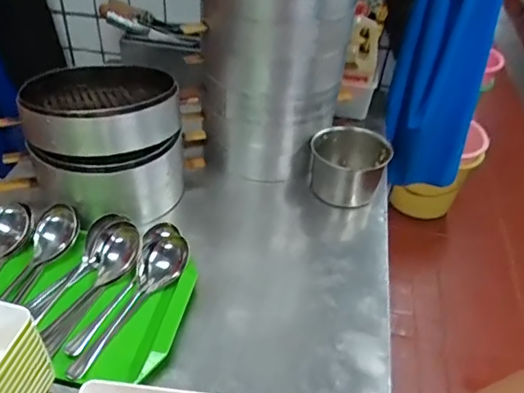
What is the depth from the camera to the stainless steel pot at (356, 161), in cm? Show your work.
Edge pixels: (310, 155), (393, 155)
True size parallel to the image plane ≈ 16.7 cm
Apparent size = 393 - 310 = 83 px
Focal length ≈ 490 px
Distance = focal length * true size / apparent size = 490 * 16.7 / 83 = 98.6 cm
